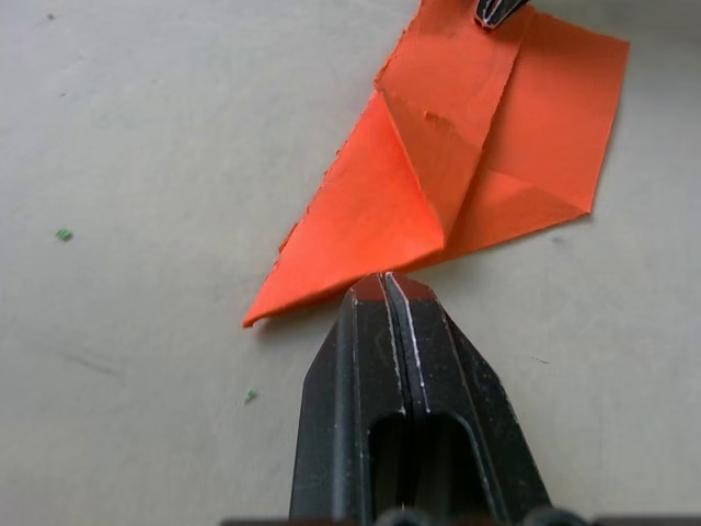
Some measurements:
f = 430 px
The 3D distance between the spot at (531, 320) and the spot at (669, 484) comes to 0.044m.
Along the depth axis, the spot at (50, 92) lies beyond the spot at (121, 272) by 0.028m.
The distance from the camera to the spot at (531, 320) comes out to 0.109m.
